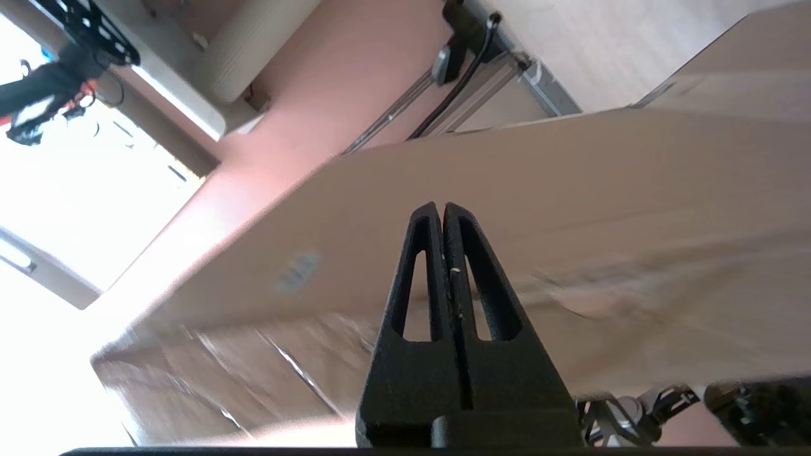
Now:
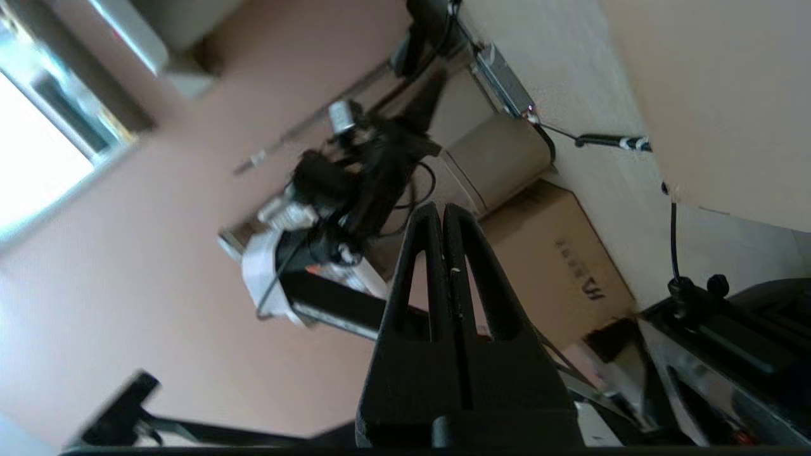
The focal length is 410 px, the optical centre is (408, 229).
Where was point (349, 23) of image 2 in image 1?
[386, 38]
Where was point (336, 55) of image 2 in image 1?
[376, 73]
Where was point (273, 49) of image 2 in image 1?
[315, 76]
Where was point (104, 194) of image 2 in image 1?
[185, 229]
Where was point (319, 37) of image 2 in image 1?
[358, 57]
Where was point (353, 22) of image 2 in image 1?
[390, 37]
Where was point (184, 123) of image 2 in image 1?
[243, 158]
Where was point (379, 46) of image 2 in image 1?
[419, 58]
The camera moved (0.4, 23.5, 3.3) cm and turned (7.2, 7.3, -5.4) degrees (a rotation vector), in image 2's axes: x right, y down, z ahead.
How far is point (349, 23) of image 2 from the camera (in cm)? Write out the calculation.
Same point in image 1: (386, 38)
Lens distortion: small
Corrected for the turn = (386, 38) rotated by (-7.2, -7.3, 5.4) degrees = (351, 92)
Parallax in y = 92 - 23 = 69 px
Pixels from centre = 92 - 229 = -137 px
Depth = (focal length · move down - pixels from centre · move ahead) / parallax = (410 · 23.5 - (-137) · 3.3) / 69 = (9635 - (-452.1)) / 69 = 10087.1 / 69 = 146.2 cm
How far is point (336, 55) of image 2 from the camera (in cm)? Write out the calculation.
Same point in image 1: (376, 73)
Lens distortion: small
Corrected for the turn = (376, 73) rotated by (-7.2, -7.3, 5.4) degrees = (337, 123)
Parallax in y = 123 - 55 = 68 px
Pixels from centre = 123 - 229 = -106 px
Depth = (focal length · move down - pixels from centre · move ahead) / parallax = (410 · 23.5 - (-106) · 3.3) / 68 = (9635 - (-349.8)) / 68 = 9984.8 / 68 = 146.8 cm
